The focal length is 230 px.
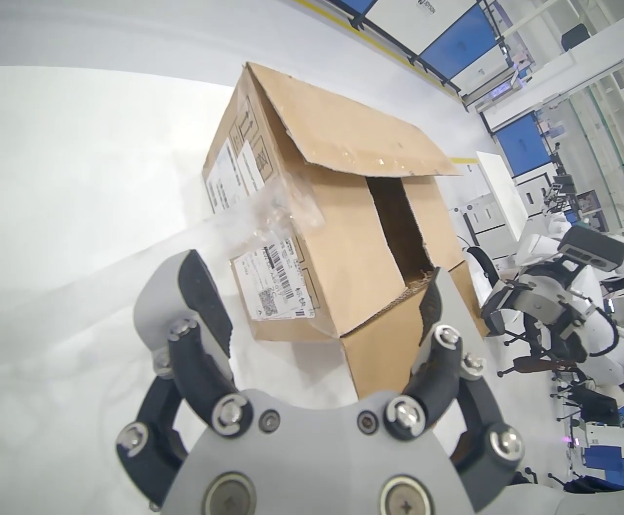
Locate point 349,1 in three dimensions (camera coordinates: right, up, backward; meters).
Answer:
(0.304, 2.541, -2.136)

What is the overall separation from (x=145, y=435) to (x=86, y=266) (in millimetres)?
236

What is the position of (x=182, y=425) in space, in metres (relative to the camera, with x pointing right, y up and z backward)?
(-0.140, -0.172, -0.228)

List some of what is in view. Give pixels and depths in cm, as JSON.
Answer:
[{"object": "shipping label", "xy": [275, 287], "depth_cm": 21.6}]

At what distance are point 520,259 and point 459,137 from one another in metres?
4.404

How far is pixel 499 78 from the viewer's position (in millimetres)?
4254

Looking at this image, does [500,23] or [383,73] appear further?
[500,23]

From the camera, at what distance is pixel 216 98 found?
1.149 ft

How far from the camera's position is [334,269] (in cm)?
18.7

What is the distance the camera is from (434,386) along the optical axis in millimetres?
67

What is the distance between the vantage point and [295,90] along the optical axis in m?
0.208

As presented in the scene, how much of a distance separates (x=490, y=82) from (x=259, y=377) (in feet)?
21.580

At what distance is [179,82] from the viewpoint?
31.9 cm

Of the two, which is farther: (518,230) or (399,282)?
(518,230)

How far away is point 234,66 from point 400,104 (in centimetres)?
211.8

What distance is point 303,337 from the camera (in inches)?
8.11

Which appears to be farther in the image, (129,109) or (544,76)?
(544,76)

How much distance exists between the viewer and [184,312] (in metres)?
0.083
